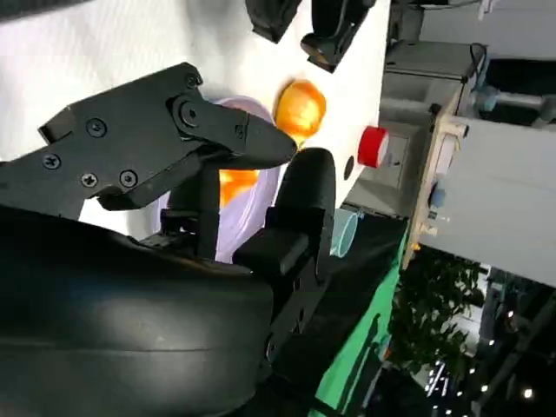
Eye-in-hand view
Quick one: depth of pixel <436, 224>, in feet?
8.2 feet.
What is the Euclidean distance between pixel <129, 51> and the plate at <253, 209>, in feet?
0.8 feet.
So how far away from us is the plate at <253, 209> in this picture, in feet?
1.4 feet.
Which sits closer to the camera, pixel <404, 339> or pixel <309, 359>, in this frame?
Pixel <309, 359>.
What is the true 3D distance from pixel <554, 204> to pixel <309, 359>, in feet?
6.6 feet.
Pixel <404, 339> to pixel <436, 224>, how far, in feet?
6.7 feet.
